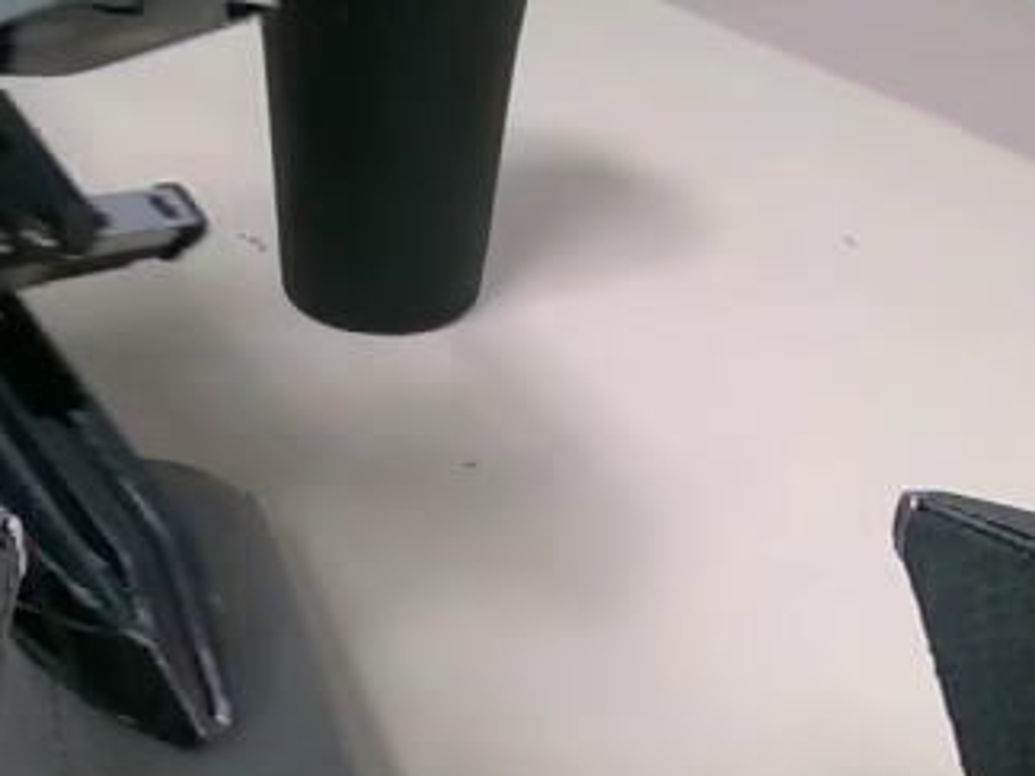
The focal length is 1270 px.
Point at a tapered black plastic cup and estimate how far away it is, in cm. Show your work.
Pixel: (359, 110)
Opposite edges: (267, 65), (505, 111)
Span in pixels = sqrt((505 - 267)**2 + (111 - 65)**2) = 242 px
Actual span ~ 6.4 cm
Distance from the camera = focal length * actual span / span in pixels = 1270 * 6.4 / 242 = 33.6 cm
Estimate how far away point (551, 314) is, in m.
0.37
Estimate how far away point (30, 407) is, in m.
0.20
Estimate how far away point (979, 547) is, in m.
0.09
